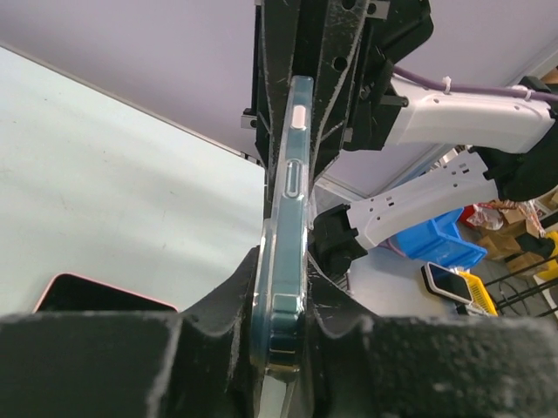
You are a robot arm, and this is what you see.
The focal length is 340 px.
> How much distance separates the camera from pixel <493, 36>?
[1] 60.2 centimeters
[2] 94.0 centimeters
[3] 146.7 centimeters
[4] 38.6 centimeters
1
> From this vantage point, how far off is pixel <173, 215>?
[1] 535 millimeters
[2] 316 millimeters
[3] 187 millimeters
1
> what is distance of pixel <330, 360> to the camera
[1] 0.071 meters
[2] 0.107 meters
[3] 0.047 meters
3
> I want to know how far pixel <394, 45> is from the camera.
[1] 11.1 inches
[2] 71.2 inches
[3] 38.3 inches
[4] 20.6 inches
1
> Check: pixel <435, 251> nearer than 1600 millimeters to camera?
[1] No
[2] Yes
2
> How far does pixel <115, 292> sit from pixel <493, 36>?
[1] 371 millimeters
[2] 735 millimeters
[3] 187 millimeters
2
